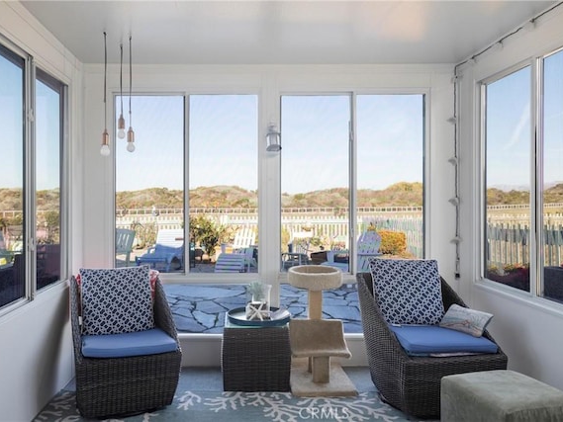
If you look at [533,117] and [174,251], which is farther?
[174,251]

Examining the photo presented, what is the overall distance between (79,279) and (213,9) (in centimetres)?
212

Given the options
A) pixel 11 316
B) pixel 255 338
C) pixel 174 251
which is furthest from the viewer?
pixel 174 251

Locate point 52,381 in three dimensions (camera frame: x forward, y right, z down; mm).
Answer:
(3082, -1599, 1198)

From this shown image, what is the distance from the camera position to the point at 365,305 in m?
3.20

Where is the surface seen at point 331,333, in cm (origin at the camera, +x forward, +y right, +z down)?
(345, 39, 96)

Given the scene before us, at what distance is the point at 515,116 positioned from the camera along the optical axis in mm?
3217

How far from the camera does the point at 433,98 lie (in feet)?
12.6

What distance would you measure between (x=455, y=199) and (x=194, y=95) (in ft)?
8.02

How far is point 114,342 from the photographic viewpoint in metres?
2.84

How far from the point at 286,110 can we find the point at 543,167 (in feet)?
6.67

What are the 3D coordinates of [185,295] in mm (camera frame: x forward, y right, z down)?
(3852, -840, 744)

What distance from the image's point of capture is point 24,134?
277cm

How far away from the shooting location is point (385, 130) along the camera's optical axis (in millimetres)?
3884

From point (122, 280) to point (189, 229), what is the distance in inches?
31.2

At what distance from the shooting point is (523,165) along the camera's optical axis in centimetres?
311

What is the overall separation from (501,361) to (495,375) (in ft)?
1.11

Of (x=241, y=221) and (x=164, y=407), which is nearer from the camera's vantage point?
(x=164, y=407)

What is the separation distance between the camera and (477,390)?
2251 mm

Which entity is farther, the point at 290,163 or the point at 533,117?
the point at 290,163

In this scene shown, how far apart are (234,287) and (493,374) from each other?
7.05 feet

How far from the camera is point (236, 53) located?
348 cm

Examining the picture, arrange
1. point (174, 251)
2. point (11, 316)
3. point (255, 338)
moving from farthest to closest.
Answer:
1. point (174, 251)
2. point (255, 338)
3. point (11, 316)
